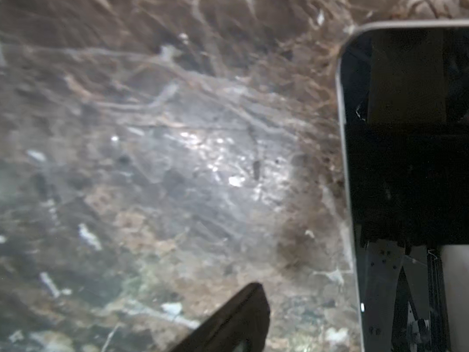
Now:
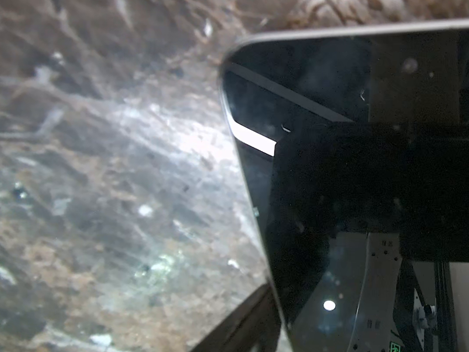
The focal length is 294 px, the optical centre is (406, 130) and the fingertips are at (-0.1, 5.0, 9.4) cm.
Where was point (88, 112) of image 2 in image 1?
[201, 88]
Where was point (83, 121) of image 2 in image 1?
[194, 96]
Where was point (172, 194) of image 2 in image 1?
[264, 166]
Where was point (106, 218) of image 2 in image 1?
[199, 187]
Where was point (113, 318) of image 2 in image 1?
[187, 286]
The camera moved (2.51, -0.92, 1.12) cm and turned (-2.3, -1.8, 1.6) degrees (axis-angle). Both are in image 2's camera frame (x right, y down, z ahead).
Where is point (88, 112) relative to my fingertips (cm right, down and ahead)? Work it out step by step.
Match in image 1: (201, 88)
Lens distortion: small
Corrected for the turn = (201, 88) rotated by (2.3, 1.8, -1.6) degrees = (212, 82)
Shift in x = 212 - 88 = 124 px
Pixels from centre = 212 - 406 = -194 px
Depth = (focal length · move right - pixels from centre · move ahead) / shift = (294 · 2.51 - (-194) · 1.12) / 124 = (737.94 - (-217.28)) / 124 = 955.22 / 124 = 7.7 cm
Right of the camera = (x - centre x) · depth / focal length = (88 - 406) · 7.7 / 294 = -8.3 cm
Down from the camera = (y - centre y) · depth / focal length = (112 - 130) · 7.7 / 294 = -0.5 cm
From the fingertips = (right, down, depth) - fingertips = (-8.3, -0.5, 7.7) - (-0.1, 5.0, 9.4) = (-8.2, -5.5, -1.7) cm
Would closing now pinch that exact spot? no
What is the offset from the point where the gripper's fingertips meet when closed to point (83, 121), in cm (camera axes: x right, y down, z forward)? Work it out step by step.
Match in image 1: (194, 96)
Lens distortion: small
Corrected for the turn = (194, 96) rotated by (2.3, 1.8, -1.6) degrees = (206, 91)
Shift in x = 206 - 83 = 123 px
Pixels from centre = 206 - 406 = -200 px
Depth = (focal length · move right - pixels from centre · move ahead) / shift = (294 · 2.51 - (-200) · 1.12) / 123 = (737.94 - (-224)) / 123 = 961.94 / 123 = 7.8 cm
Right of the camera = (x - centre x) · depth / focal length = (83 - 406) · 7.8 / 294 = -8.6 cm
Down from the camera = (y - centre y) · depth / focal length = (121 - 130) · 7.8 / 294 = -0.2 cm
From the fingertips = (right, down, depth) - fingertips = (-8.6, -0.2, 7.8) - (-0.1, 5.0, 9.4) = (-8.5, -5.2, -1.6) cm
Would closing now pinch that exact spot? no
